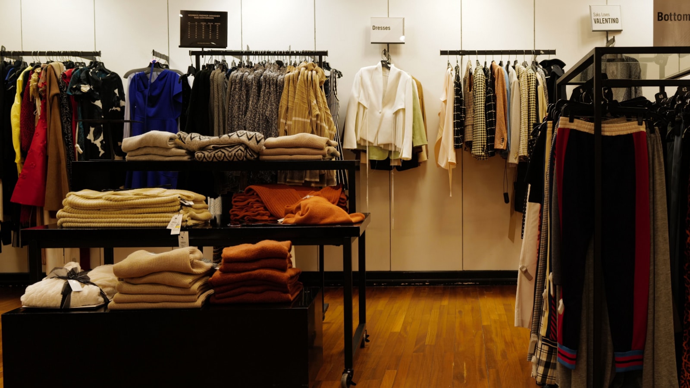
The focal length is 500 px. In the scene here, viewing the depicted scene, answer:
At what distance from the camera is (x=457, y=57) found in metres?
4.23

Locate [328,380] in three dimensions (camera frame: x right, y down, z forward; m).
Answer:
(-0.08, 0.86, 2.30)

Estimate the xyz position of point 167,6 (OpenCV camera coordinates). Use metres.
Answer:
(-1.53, -1.62, 4.29)

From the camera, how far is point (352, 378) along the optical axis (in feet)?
7.50

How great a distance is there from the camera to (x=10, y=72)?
4.05m

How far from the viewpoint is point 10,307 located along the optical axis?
3.63 metres

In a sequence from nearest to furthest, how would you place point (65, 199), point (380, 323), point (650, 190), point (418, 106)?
point (650, 190)
point (65, 199)
point (380, 323)
point (418, 106)

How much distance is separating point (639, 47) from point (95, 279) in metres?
2.35

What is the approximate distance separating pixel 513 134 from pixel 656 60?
201cm

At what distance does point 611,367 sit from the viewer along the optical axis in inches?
68.5

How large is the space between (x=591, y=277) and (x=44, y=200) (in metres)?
3.91

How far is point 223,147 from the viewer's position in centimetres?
249

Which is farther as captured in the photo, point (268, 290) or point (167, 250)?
point (167, 250)

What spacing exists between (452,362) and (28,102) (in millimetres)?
3767

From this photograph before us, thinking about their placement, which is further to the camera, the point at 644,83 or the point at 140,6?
the point at 140,6

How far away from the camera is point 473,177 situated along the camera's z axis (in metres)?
4.26

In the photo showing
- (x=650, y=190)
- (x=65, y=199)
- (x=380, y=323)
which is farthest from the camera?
(x=380, y=323)

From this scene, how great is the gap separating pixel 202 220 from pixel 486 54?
9.48 feet

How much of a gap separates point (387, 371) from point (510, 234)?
2265 millimetres

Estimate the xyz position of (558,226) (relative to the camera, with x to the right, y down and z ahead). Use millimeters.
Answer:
(750, 113, 1749)

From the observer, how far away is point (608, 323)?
1.74 metres

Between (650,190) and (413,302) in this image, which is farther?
(413,302)

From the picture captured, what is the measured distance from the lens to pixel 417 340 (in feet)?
9.40
